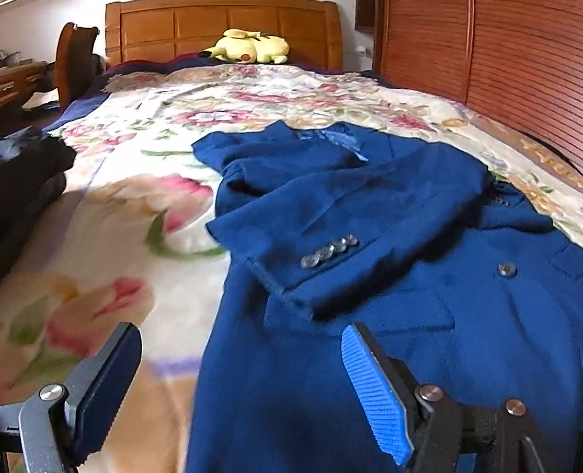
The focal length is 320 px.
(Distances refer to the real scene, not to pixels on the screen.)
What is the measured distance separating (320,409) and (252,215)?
6.95 inches

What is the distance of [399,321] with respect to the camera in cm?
19.6

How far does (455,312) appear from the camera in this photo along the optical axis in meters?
0.202

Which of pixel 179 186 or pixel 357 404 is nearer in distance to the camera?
pixel 357 404

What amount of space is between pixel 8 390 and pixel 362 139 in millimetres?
575

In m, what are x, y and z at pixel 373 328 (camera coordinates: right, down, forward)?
(0.052, 0.056, 0.189)

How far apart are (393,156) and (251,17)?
162.4cm

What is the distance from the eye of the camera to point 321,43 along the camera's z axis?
1.770 metres

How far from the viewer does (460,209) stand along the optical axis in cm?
32.3

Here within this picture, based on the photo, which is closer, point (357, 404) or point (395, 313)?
point (357, 404)

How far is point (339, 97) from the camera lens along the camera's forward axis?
1.100 metres

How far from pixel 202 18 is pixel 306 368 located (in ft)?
6.368

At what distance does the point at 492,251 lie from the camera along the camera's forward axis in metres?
0.267

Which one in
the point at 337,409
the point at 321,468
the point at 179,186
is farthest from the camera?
the point at 179,186

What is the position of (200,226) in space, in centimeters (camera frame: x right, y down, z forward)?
(-8.7, -1.0, 30.3)

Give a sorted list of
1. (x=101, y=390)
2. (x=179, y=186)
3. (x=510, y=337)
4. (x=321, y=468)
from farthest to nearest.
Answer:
(x=179, y=186)
(x=510, y=337)
(x=321, y=468)
(x=101, y=390)

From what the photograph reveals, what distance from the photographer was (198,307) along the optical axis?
0.204 meters

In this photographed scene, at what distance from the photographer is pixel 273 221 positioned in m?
0.273

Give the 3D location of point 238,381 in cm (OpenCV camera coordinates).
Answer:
(-2.5, 7.3, 14.9)

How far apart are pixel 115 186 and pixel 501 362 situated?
1.420 ft

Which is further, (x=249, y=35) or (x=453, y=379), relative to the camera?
(x=249, y=35)

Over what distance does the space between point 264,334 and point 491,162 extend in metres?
0.694

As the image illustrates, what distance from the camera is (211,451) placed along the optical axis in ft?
0.380
